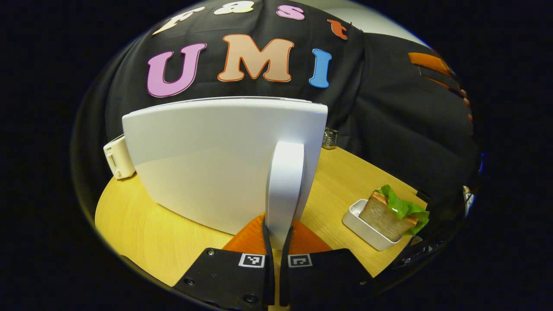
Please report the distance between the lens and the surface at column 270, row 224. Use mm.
104 millimetres
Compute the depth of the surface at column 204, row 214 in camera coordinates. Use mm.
170 millimetres
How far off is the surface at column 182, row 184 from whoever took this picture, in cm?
14.1 centimetres
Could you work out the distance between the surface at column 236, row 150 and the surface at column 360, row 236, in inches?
11.9 inches
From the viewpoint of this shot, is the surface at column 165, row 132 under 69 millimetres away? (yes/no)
no
